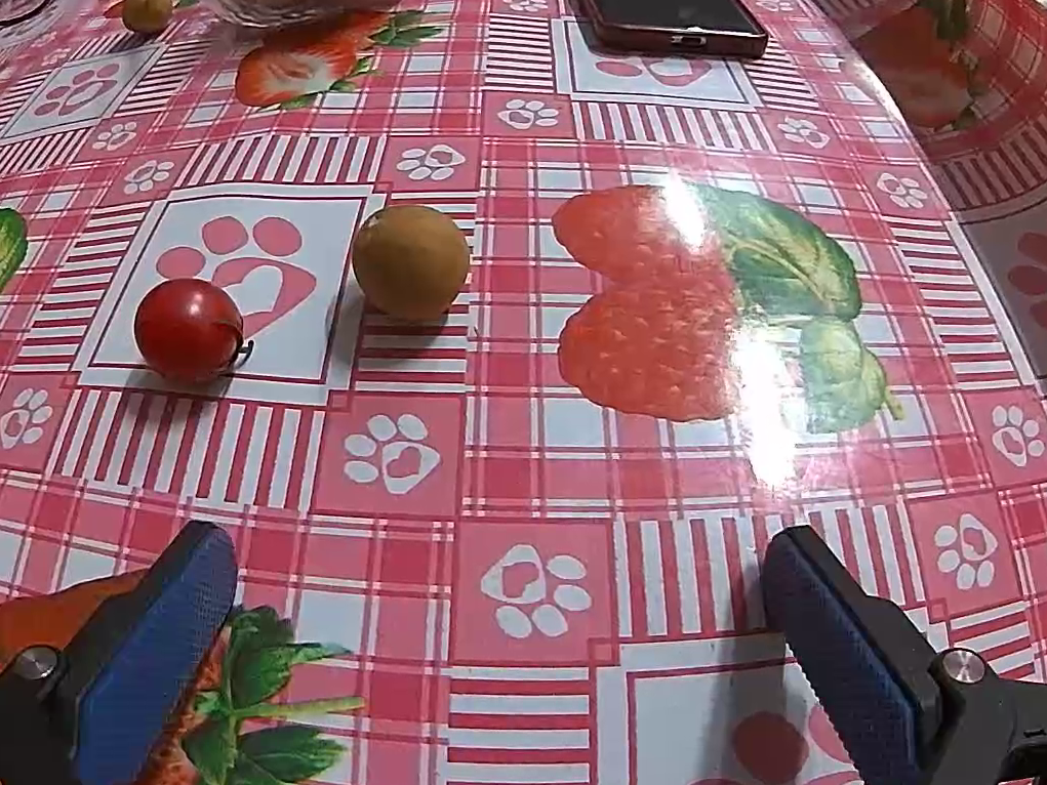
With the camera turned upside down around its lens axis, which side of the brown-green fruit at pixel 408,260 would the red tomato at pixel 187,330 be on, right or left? right
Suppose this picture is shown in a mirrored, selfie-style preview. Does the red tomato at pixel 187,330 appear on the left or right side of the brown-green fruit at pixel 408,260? right
